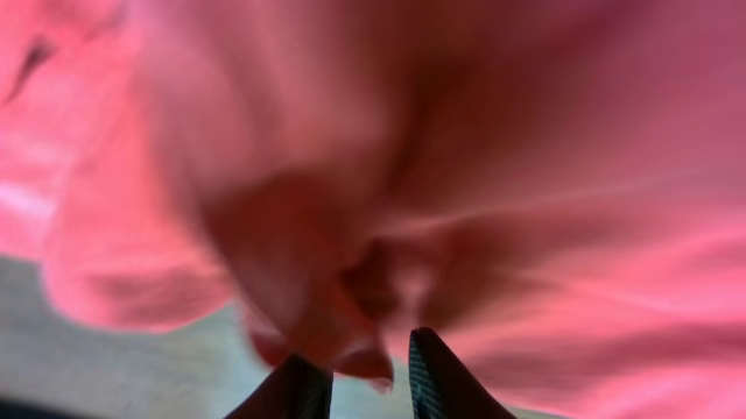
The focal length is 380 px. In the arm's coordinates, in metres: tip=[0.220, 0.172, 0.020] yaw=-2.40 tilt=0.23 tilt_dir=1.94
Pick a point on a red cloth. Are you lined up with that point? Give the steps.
Red cloth: at (449, 167)
Spot straight below the gripper: (376, 273)
Offset right in the image: about 0.017 m
Offset up in the image: about 0.036 m
Image right, in the arm's axes = (cos(yaw), sin(yaw)) = (cos(-2.40), sin(-2.40)) = (-0.737, -0.675)
Image up, in the arm's axes = (-sin(yaw), cos(yaw)) = (0.675, -0.737)
Move = offset right * image right + offset up * image up = 0.017 * (-0.737, -0.675) + 0.036 * (0.675, -0.737) = (0.012, -0.038) m
Target = tip + move = (0.220, 0.172) + (0.012, -0.038) = (0.232, 0.134) m
Distance to move = sqrt(0.012^2 + (-0.038)^2) = 0.040 m
Lined up (within 0.02 m)? 0.040 >= 0.02, so no
